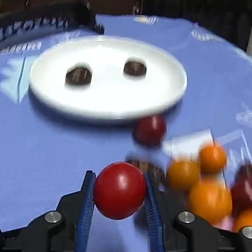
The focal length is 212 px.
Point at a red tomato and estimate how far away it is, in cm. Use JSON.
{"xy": [120, 189], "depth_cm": 10.4}
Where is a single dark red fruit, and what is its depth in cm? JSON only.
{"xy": [150, 130], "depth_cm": 24.3}
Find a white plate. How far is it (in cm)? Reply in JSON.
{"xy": [108, 102], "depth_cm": 31.4}
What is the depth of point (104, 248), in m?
0.163
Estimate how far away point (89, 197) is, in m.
0.100
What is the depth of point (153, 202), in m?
0.092
